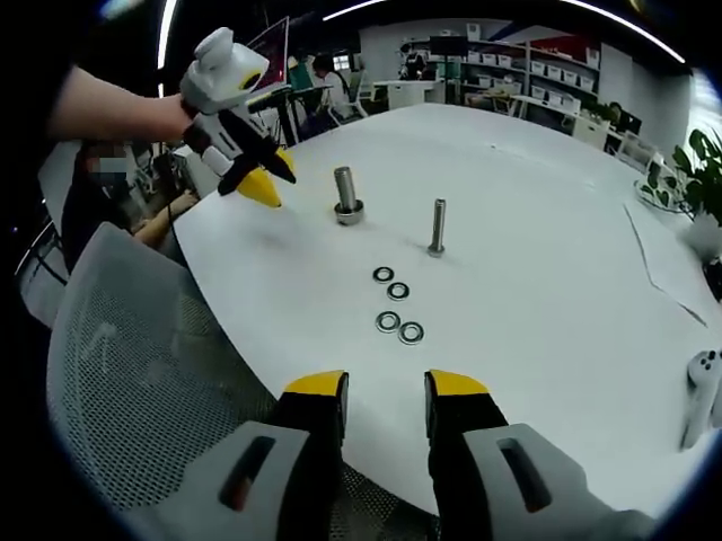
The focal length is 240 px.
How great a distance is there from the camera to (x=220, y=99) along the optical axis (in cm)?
14.2

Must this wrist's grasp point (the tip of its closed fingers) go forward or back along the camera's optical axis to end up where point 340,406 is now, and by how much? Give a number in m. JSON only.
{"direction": "back", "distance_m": 0.044}

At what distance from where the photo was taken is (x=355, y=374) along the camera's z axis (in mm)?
161

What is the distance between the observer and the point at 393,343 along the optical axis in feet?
0.577

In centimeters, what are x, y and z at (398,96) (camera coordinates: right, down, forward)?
(31.6, -243.3, 271.2)

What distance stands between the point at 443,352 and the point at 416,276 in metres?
0.078

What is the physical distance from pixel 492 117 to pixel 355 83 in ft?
5.850

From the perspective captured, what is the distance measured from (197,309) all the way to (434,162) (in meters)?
0.435

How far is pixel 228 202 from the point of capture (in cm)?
39.7

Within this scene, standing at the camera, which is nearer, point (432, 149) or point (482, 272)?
point (482, 272)

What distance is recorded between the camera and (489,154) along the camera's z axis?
1.358 feet

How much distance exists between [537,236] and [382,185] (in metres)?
0.230

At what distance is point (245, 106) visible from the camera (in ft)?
0.663

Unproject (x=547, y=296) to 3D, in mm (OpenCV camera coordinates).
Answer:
(162, 27, 182)

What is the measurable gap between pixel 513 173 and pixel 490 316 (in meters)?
0.315

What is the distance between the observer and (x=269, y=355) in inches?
6.92

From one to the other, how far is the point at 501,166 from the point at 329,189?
317 millimetres

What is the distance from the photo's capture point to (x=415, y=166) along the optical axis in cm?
38.8

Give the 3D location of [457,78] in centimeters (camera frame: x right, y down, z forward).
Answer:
(130.1, -306.3, 275.1)

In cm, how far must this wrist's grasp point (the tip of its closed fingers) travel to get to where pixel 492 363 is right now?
8.1

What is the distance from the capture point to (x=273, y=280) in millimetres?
236

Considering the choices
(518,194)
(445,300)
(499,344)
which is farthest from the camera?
(518,194)

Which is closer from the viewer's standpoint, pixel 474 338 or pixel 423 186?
pixel 474 338

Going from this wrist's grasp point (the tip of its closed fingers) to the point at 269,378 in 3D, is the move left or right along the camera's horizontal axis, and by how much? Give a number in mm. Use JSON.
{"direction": "left", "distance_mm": 97}

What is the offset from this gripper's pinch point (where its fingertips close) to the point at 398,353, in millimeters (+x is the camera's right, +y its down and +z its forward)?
(5, 8, 42)

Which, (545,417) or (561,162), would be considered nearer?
(545,417)

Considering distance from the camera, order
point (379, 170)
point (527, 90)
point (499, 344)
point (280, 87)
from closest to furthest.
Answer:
point (499, 344)
point (379, 170)
point (280, 87)
point (527, 90)
